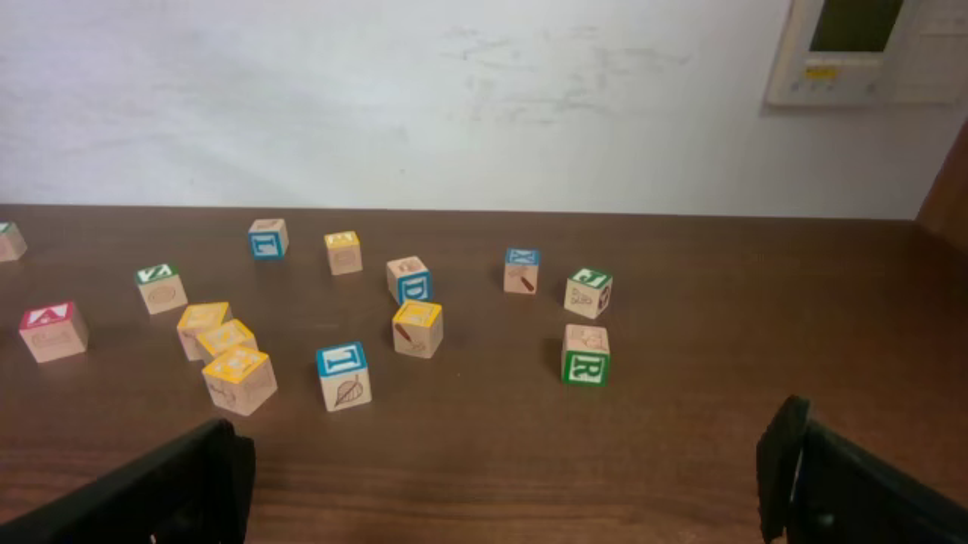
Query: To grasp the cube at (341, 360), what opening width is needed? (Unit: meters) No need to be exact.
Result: 0.03 m
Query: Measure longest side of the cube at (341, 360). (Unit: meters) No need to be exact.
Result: 0.04 m
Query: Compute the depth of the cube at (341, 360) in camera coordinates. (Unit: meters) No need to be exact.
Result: 0.32 m
